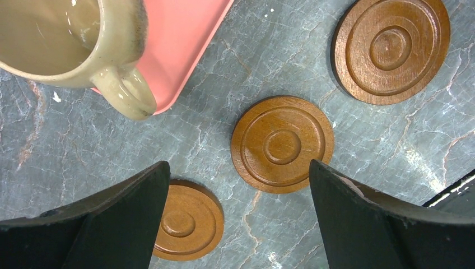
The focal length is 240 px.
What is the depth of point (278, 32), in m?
0.229
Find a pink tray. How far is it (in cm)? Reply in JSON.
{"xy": [185, 21], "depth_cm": 22.1}
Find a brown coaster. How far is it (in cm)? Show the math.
Location: (282, 134)
Edges: (247, 181), (315, 106)
Apparent size = sqrt((315 - 247)^2 + (181 - 106)^2) = 101 px
Physical size: about 10.7 cm
Distance = focal length * physical size / apparent size = 240 * 10.7 / 101 = 25.4 cm
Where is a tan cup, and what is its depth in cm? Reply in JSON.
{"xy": [73, 40], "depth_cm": 21.7}
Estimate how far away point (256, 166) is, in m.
0.263
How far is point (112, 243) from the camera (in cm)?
8.3
